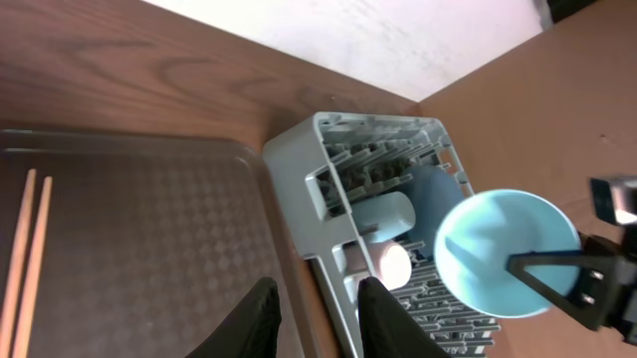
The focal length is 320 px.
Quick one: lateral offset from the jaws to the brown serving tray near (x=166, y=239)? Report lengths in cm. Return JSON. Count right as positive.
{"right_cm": -15.2}
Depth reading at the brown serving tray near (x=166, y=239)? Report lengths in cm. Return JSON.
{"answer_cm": 31.7}
